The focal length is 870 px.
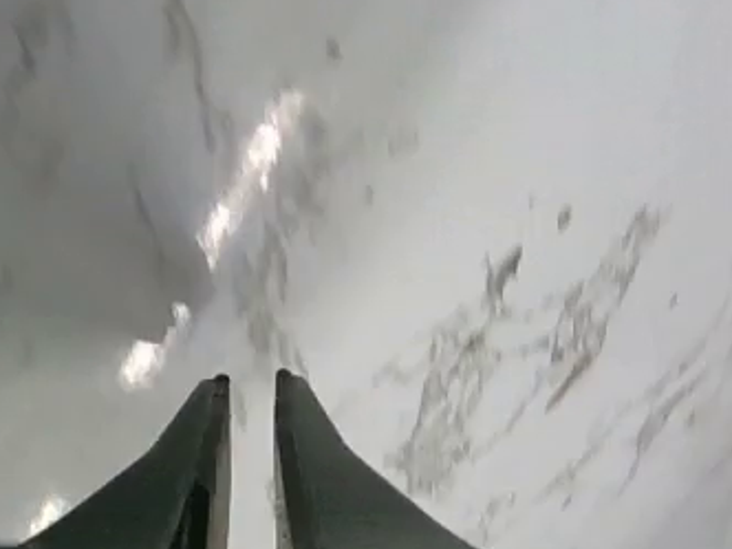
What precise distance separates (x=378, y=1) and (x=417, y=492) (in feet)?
0.25

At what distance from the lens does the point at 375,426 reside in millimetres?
199

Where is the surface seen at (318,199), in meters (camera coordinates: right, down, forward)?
(-0.008, -0.013, 0.150)

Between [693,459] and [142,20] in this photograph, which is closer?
[142,20]

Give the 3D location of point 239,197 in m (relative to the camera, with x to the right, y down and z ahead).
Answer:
(-0.021, -0.013, 0.140)

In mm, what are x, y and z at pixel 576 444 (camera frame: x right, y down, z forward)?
(61, 50, 261)

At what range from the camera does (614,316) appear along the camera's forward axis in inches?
9.06

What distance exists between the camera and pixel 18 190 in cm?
11.7

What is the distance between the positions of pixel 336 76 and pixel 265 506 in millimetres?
103

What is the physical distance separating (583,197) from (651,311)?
0.06m

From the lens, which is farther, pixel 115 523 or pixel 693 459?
pixel 693 459

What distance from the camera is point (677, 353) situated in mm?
263

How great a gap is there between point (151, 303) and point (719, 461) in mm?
264

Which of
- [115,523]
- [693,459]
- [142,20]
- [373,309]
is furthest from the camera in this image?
[693,459]

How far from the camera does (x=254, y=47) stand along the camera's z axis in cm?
12.6

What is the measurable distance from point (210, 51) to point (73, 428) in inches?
2.80

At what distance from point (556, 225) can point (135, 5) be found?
0.363 ft

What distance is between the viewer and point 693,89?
0.629 feet

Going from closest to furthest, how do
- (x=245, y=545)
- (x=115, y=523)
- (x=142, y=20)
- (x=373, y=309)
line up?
(x=115, y=523) < (x=142, y=20) < (x=373, y=309) < (x=245, y=545)

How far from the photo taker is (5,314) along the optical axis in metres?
0.13

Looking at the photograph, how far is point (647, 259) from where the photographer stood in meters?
0.22

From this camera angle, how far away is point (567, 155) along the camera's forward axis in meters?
0.18

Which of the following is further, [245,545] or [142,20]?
[245,545]
